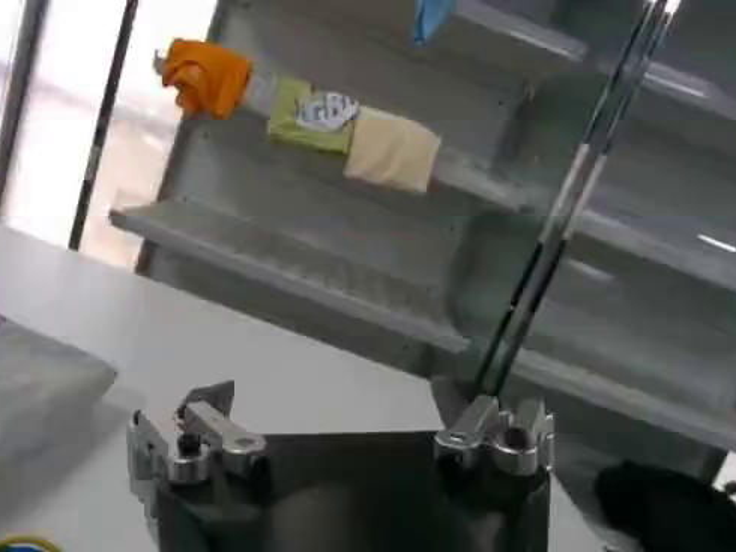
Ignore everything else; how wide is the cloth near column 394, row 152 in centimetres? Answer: 18.4 cm
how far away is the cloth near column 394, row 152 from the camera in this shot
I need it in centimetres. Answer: 110.6 cm
